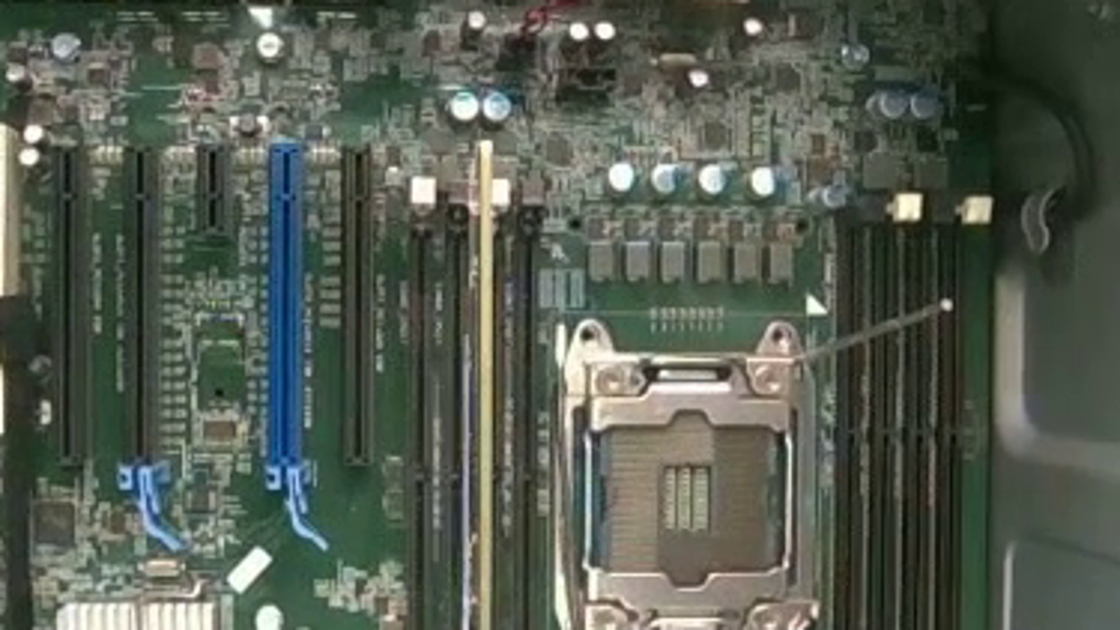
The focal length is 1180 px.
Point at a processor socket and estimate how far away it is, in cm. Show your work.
Position in the image: (682, 458)
Opposite edges: (559, 497), (801, 497)
Span in pixels = 801 − 559 = 242 px
Actual span ≈ 7.0 cm
Distance = focal length × actual span / span in pixels = 1180 × 7.0 / 242 = 34.1 cm
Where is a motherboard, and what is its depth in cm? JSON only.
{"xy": [622, 464], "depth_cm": 34.0}
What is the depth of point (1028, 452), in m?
0.33
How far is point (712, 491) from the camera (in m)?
0.34
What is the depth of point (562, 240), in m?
0.34
